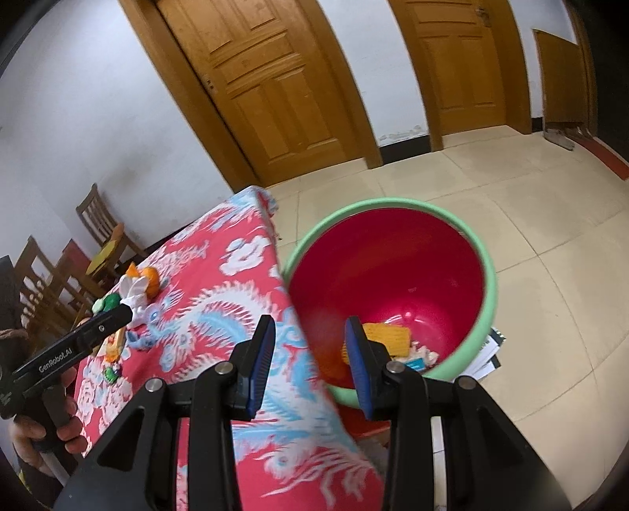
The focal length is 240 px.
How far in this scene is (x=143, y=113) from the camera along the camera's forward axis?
3.463 ft

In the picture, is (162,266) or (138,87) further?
(138,87)

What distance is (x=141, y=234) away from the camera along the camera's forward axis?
5.732ft

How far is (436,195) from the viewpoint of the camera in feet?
3.436

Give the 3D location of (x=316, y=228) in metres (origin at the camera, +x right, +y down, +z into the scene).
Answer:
(0.007, -0.042, 0.322)

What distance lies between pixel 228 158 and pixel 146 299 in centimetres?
139.1

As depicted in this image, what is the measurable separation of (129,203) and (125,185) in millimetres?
167

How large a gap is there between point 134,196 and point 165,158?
1.573ft

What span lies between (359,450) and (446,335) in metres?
0.314

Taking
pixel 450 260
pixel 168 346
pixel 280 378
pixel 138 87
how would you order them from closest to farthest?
pixel 280 378 → pixel 168 346 → pixel 450 260 → pixel 138 87

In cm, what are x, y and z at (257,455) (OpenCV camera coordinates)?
(-3.9, 14.3, 13.0)

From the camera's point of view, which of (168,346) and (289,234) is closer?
(168,346)

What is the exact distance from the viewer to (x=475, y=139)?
124.1 cm

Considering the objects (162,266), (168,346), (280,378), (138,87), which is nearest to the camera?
(280,378)

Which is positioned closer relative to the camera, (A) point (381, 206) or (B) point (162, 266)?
(A) point (381, 206)

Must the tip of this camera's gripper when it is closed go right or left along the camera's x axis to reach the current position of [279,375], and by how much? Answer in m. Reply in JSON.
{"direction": "left", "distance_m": 0.027}

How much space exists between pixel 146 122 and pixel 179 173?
45.4 cm

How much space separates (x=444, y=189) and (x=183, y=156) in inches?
62.03

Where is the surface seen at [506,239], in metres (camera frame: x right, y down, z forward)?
(0.771, -0.079, 0.725)

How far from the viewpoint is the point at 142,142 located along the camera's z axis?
1197 millimetres

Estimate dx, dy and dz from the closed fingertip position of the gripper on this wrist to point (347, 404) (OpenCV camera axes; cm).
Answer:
(2.8, 8.1, 4.0)

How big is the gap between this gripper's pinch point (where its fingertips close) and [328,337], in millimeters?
264

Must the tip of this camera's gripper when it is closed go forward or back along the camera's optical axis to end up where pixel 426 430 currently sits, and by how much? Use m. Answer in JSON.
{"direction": "back", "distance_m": 0.081}

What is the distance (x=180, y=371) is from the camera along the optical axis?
0.705 ft

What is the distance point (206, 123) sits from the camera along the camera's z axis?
1.249m

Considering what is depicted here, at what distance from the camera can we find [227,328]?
0.757 ft

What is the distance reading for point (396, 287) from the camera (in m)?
0.403
